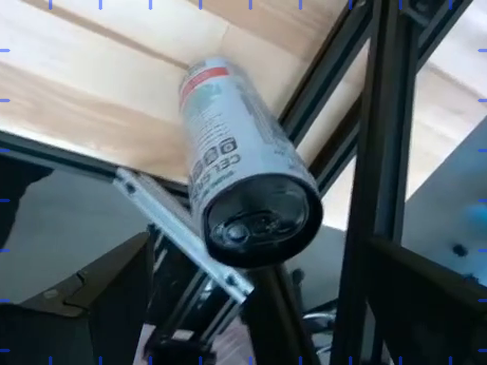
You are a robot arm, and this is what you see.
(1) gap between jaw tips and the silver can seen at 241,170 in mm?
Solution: 33 millimetres
